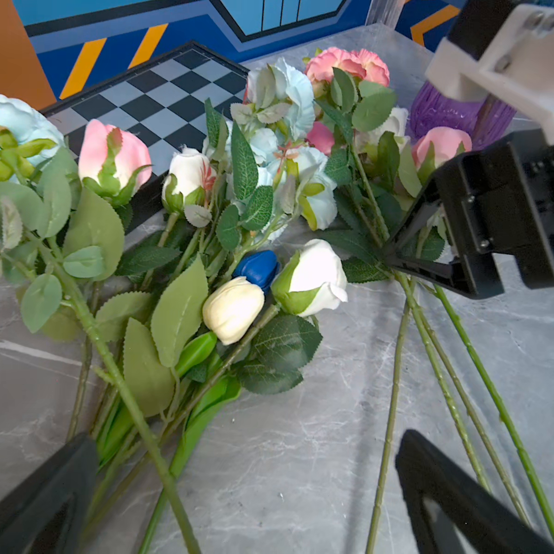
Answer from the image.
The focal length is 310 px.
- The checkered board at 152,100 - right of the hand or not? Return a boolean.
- false
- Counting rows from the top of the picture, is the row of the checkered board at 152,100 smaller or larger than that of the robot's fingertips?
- smaller
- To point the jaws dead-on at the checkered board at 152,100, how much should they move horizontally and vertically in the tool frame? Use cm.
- left: 10.7cm, up: 9.1cm
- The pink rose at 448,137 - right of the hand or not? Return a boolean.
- true
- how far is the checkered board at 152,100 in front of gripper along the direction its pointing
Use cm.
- 32.4cm
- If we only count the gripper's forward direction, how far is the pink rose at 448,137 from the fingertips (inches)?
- 10.3in
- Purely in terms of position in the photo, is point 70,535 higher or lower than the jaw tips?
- lower
